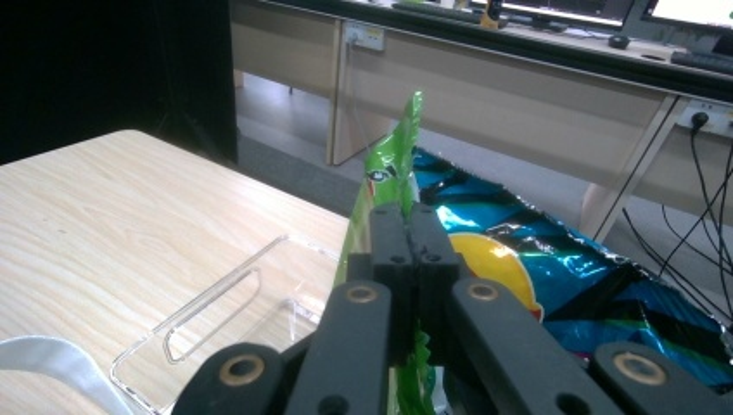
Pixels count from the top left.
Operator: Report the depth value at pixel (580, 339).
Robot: ~14.0cm
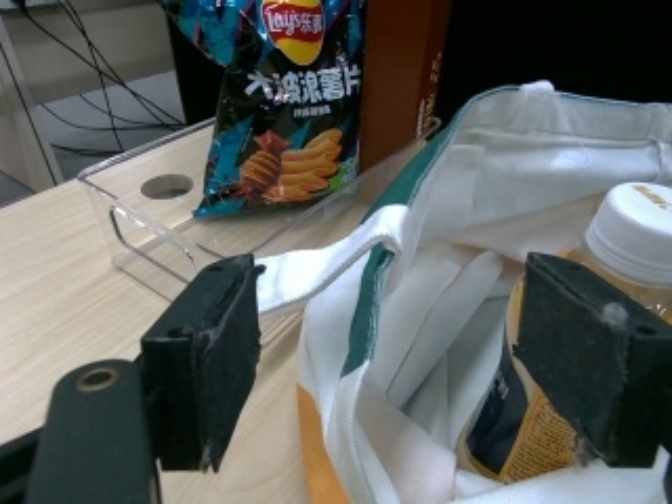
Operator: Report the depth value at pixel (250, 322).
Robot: ~9.4cm
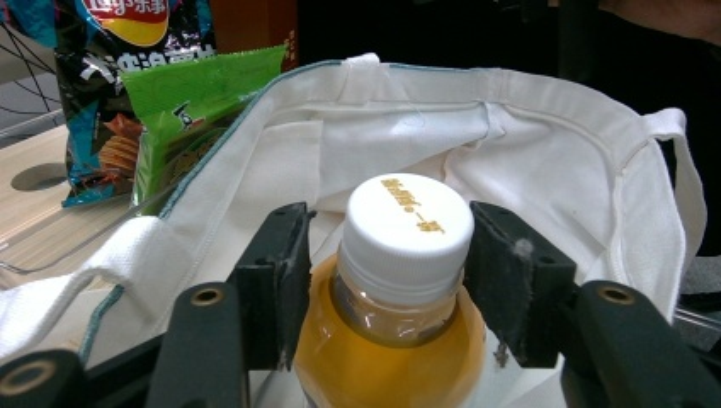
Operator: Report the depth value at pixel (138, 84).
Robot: ~18.6cm
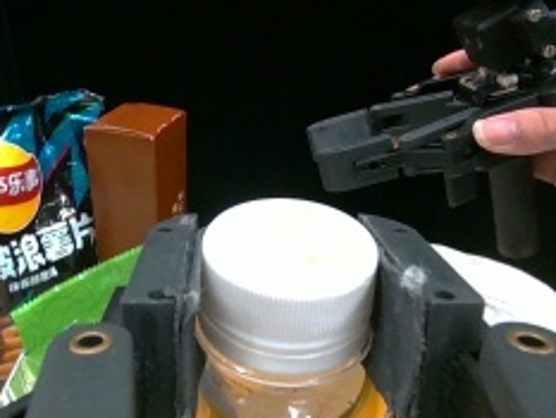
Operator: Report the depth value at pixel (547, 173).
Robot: ~31.6cm
